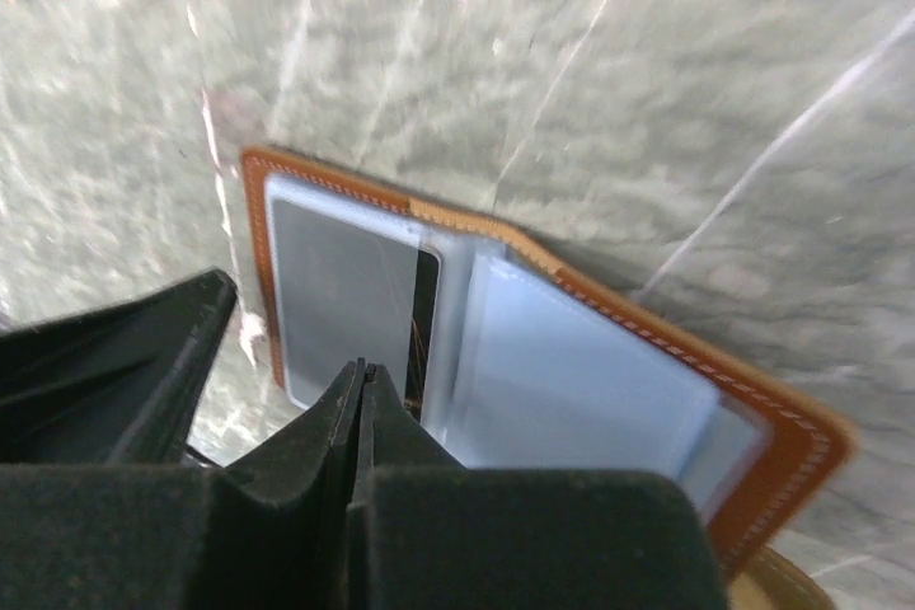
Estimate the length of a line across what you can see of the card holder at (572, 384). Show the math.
Physical size ≈ 16.3 cm
Edge pixels: (255, 255), (823, 482)
Size in the image = √((823 − 255)² + (482 − 255)²) = 612 px
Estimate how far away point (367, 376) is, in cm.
12.9
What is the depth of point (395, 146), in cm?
14.0
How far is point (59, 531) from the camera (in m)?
0.031
